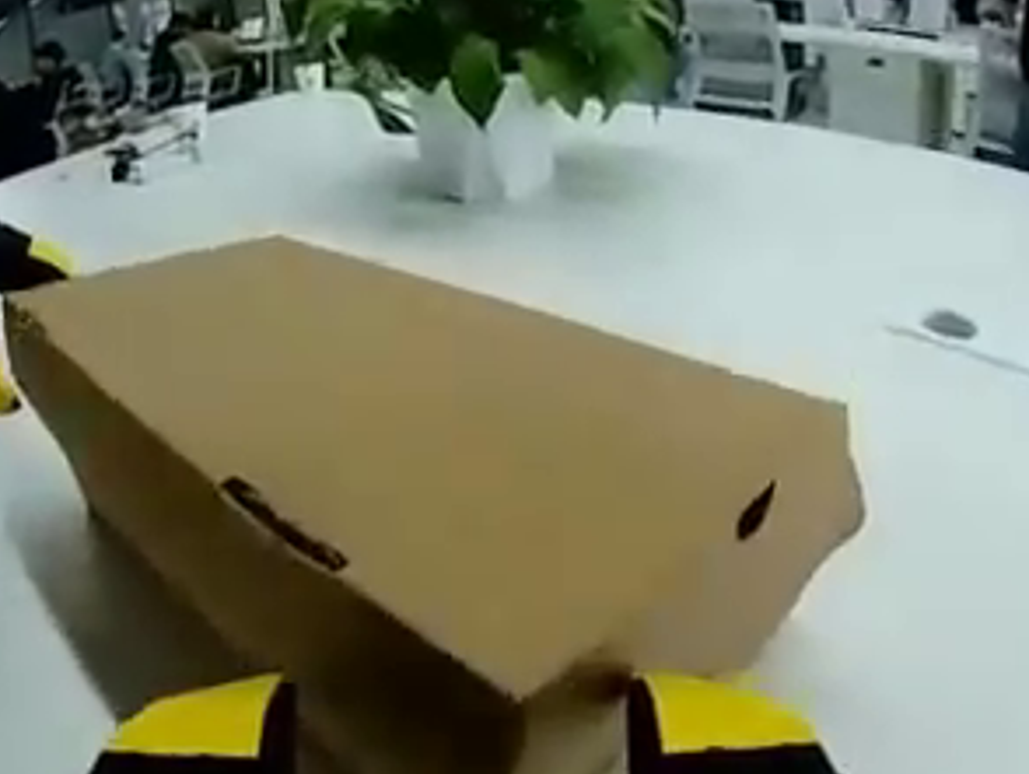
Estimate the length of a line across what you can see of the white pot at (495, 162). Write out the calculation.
Physical span ≈ 13.8 cm
Edges: (421, 153), (556, 132)
Span in pixels = √((556 - 421)² + (153 - 132)²) = 137 px
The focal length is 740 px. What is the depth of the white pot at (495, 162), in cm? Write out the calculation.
Depth = focal length · physical span / span in pixels = 740 · 13.8 / 137 = 74.5 cm
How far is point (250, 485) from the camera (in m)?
0.142
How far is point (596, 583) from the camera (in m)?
0.116
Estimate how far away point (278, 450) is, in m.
0.154
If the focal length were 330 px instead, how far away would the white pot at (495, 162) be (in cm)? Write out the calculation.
Depth = focal length · physical span / span in pixels = 330 · 13.8 / 137 = 33.2 cm
